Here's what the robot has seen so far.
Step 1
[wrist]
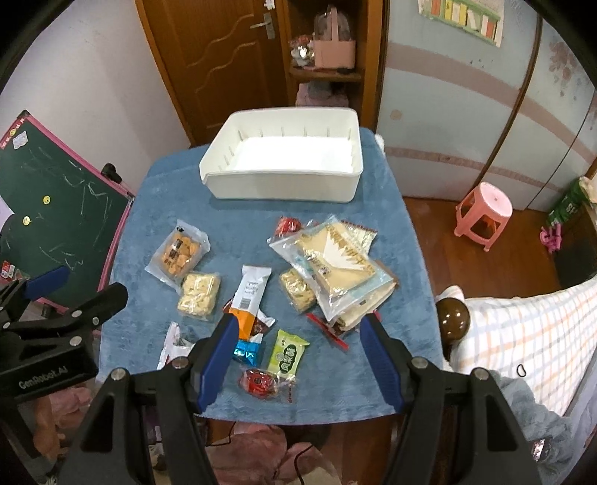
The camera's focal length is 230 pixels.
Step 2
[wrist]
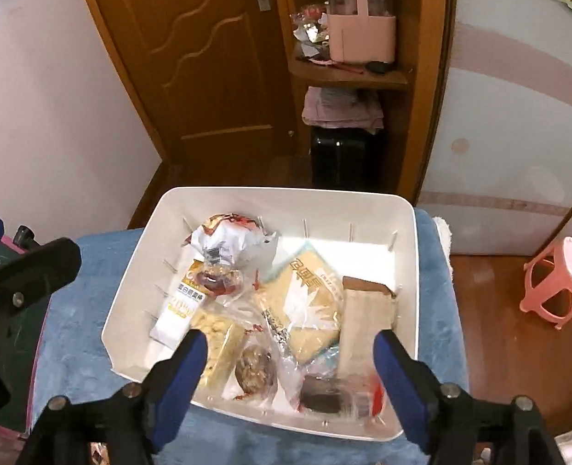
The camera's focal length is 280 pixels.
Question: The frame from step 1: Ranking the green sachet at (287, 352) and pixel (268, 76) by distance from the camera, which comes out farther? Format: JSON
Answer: {"answer": "pixel (268, 76)"}

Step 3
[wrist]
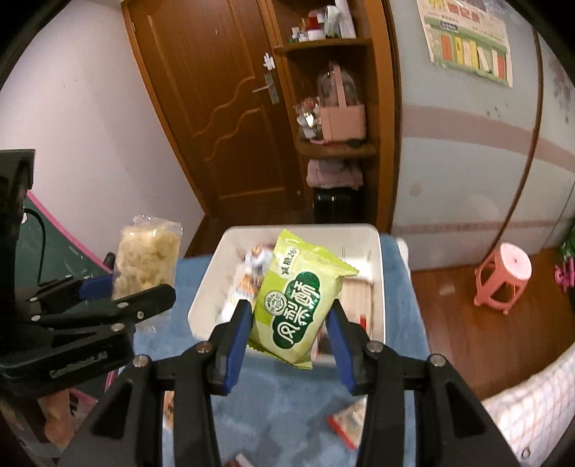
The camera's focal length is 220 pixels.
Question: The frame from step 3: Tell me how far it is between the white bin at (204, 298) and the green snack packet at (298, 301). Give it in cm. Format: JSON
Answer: {"answer_cm": 31.7}

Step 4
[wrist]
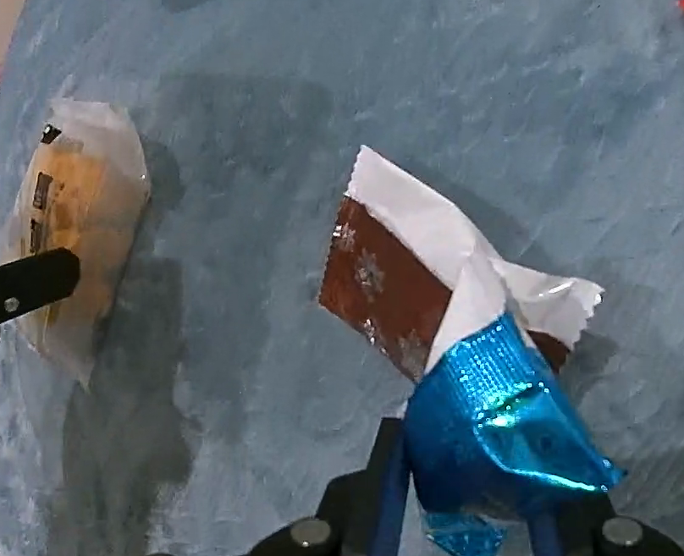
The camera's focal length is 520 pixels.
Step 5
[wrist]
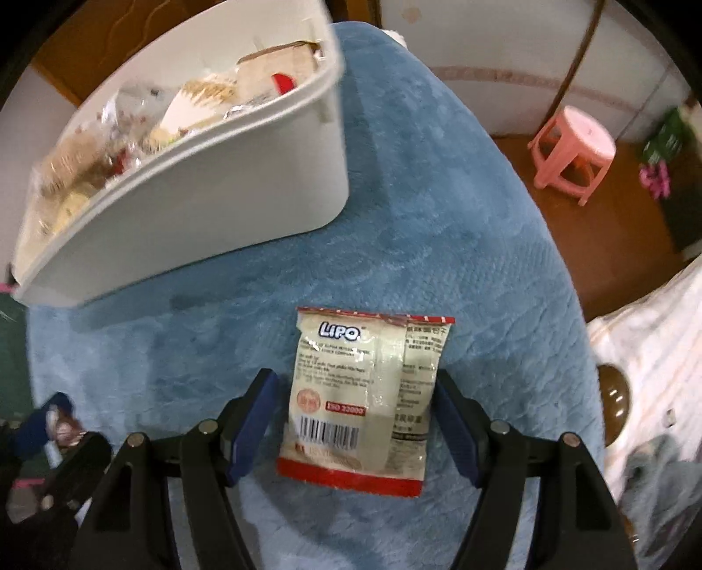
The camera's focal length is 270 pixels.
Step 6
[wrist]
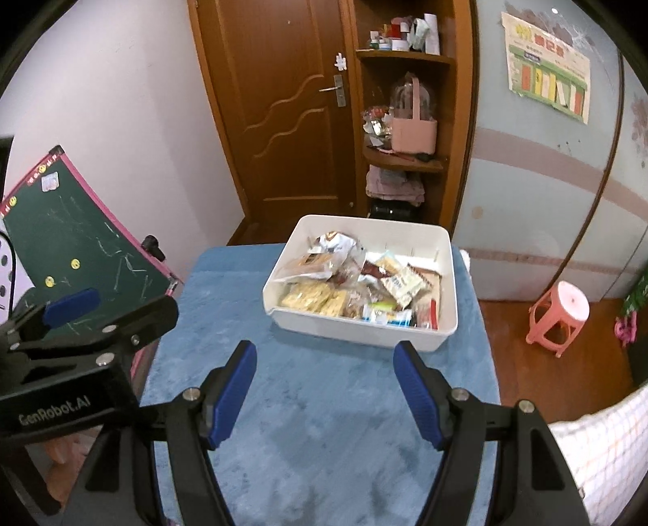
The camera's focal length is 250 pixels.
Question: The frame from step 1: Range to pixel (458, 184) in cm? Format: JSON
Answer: {"answer_cm": 106.3}

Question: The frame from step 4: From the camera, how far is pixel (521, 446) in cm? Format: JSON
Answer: {"answer_cm": 7.8}

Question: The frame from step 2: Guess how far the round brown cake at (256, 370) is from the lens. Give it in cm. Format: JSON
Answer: {"answer_cm": 25.5}

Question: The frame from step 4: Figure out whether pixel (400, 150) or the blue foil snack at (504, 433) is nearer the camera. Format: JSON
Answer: {"answer": "blue foil snack at (504, 433)"}

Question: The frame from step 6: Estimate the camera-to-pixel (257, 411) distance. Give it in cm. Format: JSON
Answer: {"answer_cm": 33.1}

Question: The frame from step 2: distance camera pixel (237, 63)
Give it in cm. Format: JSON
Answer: {"answer_cm": 107.7}

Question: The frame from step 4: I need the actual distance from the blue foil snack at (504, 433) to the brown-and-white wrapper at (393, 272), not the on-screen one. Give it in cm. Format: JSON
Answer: {"answer_cm": 5.0}

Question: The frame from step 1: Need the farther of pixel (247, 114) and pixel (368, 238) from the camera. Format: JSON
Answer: {"answer": "pixel (247, 114)"}

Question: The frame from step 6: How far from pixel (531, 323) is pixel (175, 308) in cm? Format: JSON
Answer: {"answer_cm": 142.3}

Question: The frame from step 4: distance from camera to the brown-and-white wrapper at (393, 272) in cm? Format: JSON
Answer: {"answer_cm": 11.9}

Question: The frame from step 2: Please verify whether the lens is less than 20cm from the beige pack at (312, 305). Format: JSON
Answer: {"answer": false}

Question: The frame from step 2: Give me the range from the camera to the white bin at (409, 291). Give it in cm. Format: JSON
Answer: {"answer_cm": 24.4}

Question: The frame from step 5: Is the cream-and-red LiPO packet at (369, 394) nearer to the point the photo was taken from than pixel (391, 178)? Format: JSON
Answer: {"answer": true}

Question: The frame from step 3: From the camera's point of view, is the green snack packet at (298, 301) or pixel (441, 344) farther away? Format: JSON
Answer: {"answer": "pixel (441, 344)"}

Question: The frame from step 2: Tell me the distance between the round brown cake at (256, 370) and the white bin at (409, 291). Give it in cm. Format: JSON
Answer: {"answer_cm": 16.8}

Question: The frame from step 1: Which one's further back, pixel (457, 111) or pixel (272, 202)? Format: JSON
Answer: {"answer": "pixel (457, 111)"}

